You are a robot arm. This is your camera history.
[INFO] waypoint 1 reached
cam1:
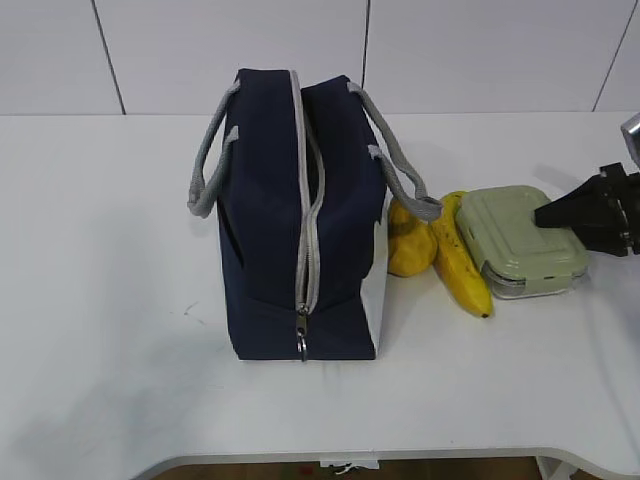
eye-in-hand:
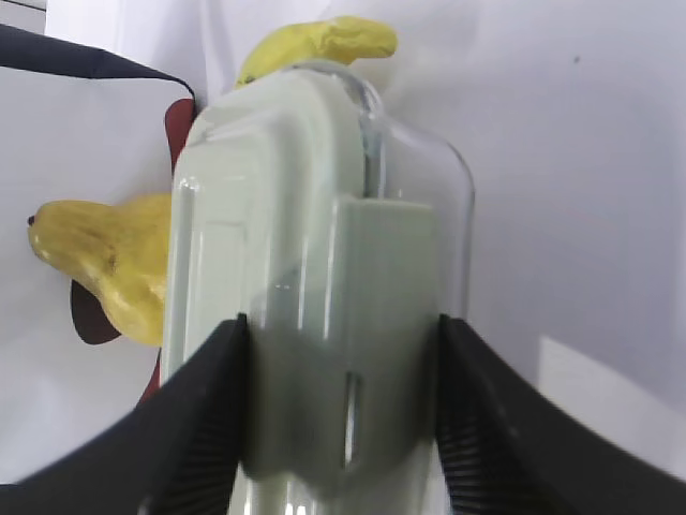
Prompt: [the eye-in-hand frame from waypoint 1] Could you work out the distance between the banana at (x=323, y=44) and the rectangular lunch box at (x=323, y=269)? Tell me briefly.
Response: approx 0.107 meters

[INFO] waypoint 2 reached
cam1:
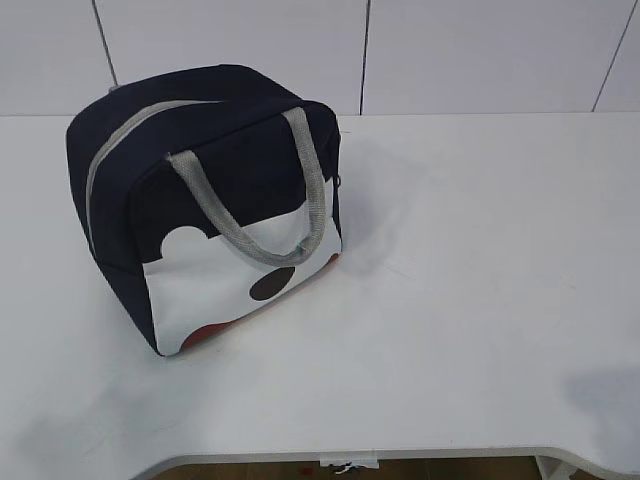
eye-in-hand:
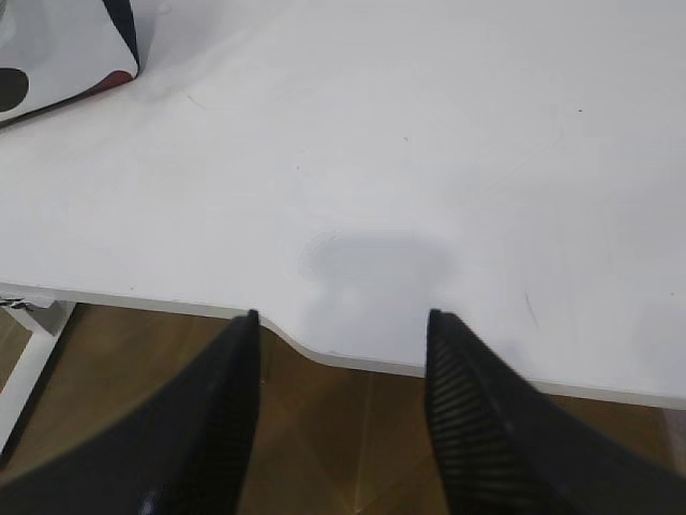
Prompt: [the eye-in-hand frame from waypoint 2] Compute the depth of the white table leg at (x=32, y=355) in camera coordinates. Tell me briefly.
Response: I'd estimate 1.153 meters.

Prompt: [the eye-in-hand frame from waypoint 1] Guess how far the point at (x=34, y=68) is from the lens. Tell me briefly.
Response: I'd say 0.265 meters.

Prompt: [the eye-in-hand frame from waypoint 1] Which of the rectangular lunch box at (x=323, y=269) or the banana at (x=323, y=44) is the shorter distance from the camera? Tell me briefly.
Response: The rectangular lunch box.

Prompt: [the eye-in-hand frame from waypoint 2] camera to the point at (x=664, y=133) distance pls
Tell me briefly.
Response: Approximately 0.435 meters.

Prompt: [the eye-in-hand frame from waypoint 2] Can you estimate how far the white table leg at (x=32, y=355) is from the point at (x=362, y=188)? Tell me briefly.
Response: approx 1.055 meters

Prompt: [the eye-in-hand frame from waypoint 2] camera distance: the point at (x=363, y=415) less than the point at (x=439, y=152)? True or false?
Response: False

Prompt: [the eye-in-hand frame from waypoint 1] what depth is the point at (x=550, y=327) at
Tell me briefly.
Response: The depth is 0.138 meters.

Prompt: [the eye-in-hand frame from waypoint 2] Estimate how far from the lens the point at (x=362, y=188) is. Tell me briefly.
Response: That's 0.415 meters.

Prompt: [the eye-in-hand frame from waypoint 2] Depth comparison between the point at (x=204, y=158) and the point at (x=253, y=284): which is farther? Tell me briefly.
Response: My answer is the point at (x=204, y=158).

